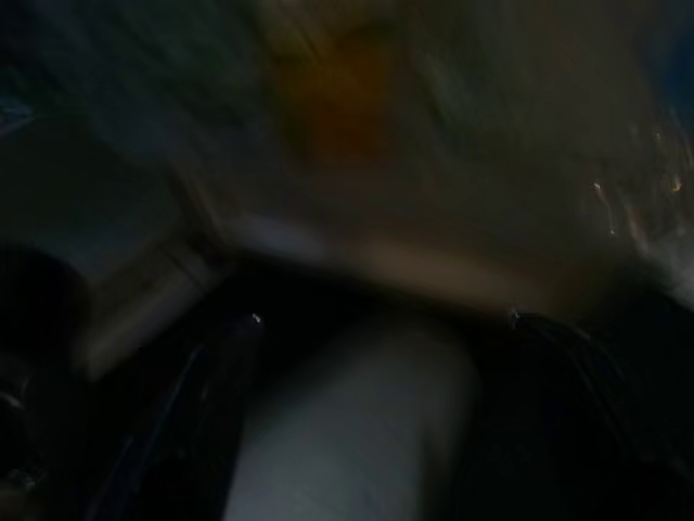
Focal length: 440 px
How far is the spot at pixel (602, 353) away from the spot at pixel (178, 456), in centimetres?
~8.1 cm
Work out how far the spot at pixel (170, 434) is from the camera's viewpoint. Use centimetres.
~6.7 cm
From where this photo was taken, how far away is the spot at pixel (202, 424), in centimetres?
~7.4 cm
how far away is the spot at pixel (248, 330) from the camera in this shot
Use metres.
~0.095 m
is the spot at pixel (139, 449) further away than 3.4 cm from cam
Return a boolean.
True
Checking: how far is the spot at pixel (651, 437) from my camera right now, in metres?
~0.068 m
